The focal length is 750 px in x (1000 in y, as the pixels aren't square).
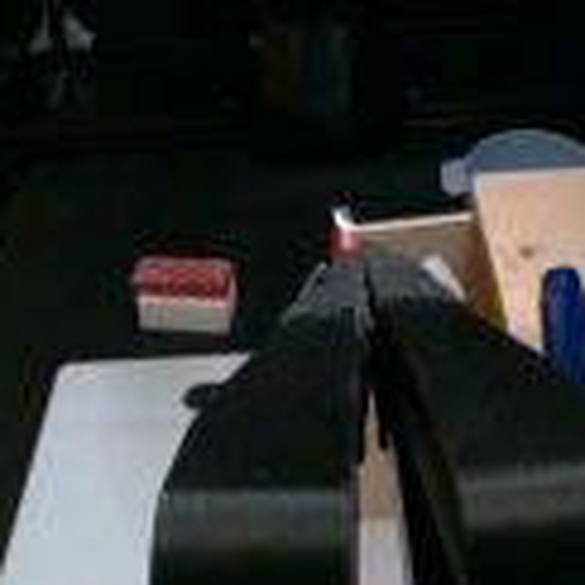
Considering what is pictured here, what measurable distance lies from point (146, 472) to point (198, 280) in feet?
0.425

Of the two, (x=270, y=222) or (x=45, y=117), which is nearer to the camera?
(x=270, y=222)

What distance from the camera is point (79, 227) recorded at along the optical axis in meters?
0.692

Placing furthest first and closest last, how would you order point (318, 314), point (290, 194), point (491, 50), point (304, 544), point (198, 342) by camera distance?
1. point (491, 50)
2. point (290, 194)
3. point (198, 342)
4. point (318, 314)
5. point (304, 544)

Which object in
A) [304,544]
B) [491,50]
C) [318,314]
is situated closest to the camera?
[304,544]

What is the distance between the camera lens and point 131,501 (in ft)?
1.612

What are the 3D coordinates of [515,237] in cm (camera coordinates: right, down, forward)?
(13.7, -2.6, 45.5)

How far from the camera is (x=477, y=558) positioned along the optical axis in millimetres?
74

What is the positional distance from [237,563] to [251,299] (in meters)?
0.542

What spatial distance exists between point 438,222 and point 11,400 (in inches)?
12.51

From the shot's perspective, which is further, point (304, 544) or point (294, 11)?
point (294, 11)

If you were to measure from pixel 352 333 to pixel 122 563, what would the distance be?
1.270ft

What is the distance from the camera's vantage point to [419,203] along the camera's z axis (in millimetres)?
689

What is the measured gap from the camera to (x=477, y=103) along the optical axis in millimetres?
794

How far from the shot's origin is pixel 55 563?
1.522 feet

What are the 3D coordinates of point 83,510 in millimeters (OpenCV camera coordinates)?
(-130, 101, 487)

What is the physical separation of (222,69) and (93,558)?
522 millimetres

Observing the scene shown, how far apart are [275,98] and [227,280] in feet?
0.700

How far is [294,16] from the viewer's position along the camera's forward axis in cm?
72.1

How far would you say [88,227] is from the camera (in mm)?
691

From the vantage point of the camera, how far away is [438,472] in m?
0.087

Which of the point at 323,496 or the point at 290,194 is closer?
the point at 323,496

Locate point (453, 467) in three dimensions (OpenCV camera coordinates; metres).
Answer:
(0.017, 0.014, 0.080)
